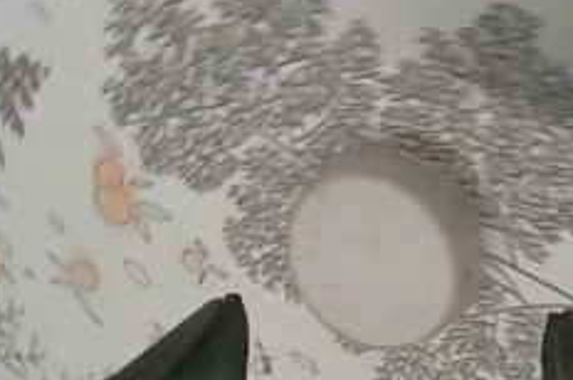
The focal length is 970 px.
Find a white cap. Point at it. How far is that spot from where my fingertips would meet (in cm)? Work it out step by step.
Where the fingertips would meet: at (393, 326), depth ≈ 14.9 cm
White cap: at (386, 240), depth ≈ 19.5 cm
Ahead = object depth - fingertip depth = 19.5 - 14.9 = 4.6 cm
Right of the fingertips ≈ -0.2 cm
Down from the fingertips ≈ -1.1 cm
Total distance = sqrt(ahead^2 + right^2 + down^2) = sqrt(4.6^2 + (-0.2)^2 + (-1.1)^2) = 4.7 cm
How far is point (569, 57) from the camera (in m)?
0.174
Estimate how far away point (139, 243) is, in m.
0.233
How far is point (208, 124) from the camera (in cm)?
21.3
